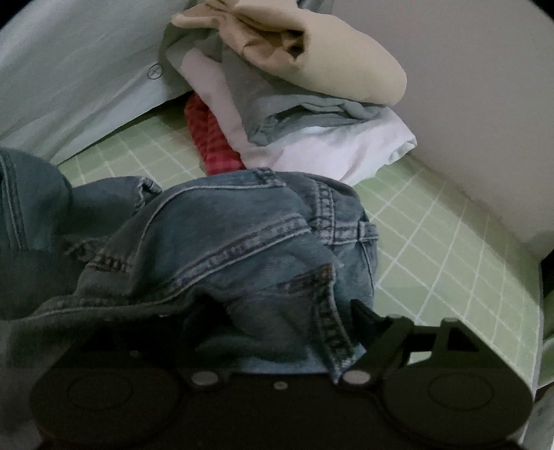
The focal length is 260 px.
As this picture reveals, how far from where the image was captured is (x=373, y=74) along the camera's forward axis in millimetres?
181

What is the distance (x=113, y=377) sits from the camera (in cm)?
4.8

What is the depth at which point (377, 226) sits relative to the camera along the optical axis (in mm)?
262

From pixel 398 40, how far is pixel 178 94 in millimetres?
368

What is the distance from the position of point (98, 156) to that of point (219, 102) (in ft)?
0.659

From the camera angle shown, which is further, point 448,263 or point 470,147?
point 470,147

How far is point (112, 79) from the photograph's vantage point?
23.1 cm

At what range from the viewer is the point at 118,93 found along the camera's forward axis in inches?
10.27

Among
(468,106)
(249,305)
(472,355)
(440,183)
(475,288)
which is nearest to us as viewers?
(472,355)

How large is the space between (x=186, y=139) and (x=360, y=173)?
246 millimetres

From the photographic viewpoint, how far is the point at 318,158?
0.748 ft

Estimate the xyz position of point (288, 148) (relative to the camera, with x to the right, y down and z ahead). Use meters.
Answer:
(0.005, -0.090, 0.230)

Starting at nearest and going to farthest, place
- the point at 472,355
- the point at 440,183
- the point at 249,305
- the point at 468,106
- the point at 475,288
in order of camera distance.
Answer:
the point at 472,355 → the point at 249,305 → the point at 475,288 → the point at 468,106 → the point at 440,183

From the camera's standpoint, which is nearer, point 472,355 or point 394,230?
point 472,355

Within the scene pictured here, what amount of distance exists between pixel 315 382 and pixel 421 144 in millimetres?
441

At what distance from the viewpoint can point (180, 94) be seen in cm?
33.5

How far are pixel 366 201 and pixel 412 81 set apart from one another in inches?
9.59

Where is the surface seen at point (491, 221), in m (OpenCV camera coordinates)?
(0.348, -0.038, 0.321)

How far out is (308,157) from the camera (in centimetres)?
22.8

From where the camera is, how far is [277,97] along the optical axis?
181 mm

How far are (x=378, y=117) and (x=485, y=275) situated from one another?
23.3 cm

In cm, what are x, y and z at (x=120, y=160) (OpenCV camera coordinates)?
(-21.8, -11.1, 28.1)

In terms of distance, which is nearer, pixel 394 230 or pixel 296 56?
pixel 296 56
